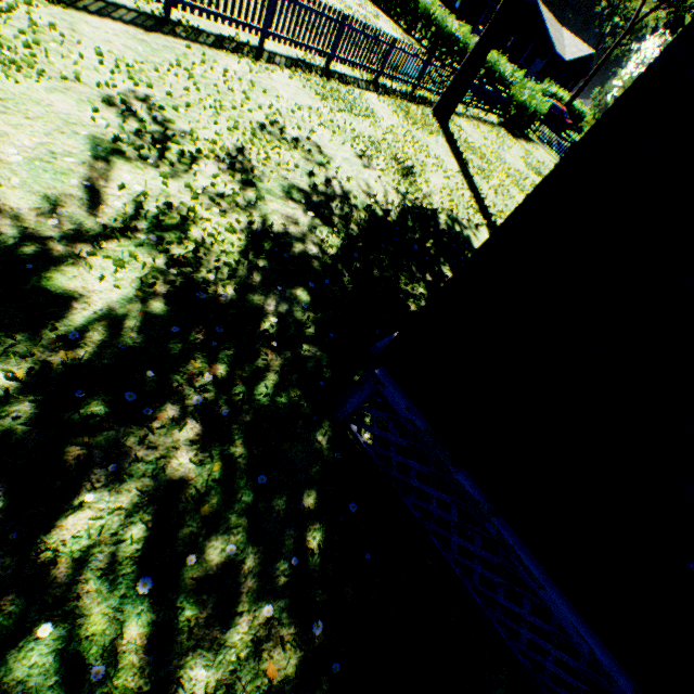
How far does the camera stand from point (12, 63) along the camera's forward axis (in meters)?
4.61

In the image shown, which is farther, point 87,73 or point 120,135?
point 87,73

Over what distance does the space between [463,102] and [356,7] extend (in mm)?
10711

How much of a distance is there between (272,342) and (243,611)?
2454 millimetres

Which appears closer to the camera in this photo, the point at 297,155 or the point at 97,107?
the point at 97,107

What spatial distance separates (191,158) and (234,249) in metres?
1.91

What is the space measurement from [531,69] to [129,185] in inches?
2316

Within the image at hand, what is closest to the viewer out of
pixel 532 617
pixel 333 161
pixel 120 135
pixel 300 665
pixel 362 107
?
pixel 300 665

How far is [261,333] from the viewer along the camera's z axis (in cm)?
397

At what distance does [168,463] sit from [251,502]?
0.74 meters

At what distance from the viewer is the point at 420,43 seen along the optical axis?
24.8 m

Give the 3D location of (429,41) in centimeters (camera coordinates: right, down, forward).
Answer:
(585, -2154, 2448)

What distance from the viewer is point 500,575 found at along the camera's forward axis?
3.00m

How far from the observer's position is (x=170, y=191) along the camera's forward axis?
449cm

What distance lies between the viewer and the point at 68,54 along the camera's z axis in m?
5.21

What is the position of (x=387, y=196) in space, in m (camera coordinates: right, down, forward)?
(0.89, -3.30, 7.62)

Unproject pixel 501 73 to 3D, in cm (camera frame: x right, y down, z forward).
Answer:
(991, -1756, 2225)

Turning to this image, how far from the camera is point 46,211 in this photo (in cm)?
361

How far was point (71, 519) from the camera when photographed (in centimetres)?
236

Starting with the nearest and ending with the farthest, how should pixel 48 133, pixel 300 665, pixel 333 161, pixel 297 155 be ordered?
pixel 300 665
pixel 48 133
pixel 297 155
pixel 333 161

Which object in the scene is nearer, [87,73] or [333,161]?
[87,73]

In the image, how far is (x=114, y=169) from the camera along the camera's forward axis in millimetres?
4383

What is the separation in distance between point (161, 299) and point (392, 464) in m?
2.93
